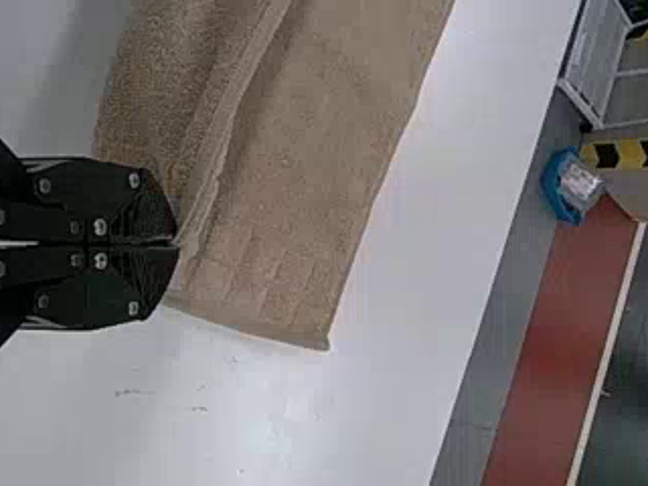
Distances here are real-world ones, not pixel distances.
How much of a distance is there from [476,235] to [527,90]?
6.62 inches

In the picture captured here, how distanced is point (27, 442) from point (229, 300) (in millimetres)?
136

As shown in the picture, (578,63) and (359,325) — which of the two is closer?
(359,325)

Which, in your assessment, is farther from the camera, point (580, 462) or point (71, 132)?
point (580, 462)

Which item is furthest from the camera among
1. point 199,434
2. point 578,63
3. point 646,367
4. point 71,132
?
point 646,367

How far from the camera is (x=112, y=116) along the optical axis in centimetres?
23.7

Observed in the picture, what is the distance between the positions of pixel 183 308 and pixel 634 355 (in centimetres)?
324.9

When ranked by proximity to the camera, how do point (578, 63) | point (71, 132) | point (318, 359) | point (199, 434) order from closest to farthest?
point (71, 132)
point (199, 434)
point (318, 359)
point (578, 63)

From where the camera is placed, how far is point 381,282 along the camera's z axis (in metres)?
0.375

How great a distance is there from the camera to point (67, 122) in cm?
23.6

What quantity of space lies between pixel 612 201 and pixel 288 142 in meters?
2.587

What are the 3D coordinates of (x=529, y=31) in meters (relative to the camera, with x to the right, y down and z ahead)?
(0.214, -0.221, 0.454)

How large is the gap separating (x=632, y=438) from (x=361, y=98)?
3492mm

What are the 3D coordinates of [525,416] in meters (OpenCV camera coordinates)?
(0.949, 0.816, 2.061)

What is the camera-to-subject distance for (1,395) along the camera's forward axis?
23.4cm

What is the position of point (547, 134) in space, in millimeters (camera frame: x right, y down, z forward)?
(987, -478, 1927)

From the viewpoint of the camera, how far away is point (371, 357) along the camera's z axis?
37.7 centimetres

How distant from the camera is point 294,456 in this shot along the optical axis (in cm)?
34.3

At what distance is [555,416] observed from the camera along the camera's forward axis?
7.324 ft

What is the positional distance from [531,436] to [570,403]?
36.4 cm

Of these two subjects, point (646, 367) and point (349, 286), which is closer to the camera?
point (349, 286)

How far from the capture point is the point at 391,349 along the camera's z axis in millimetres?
390

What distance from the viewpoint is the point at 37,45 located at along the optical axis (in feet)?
0.742
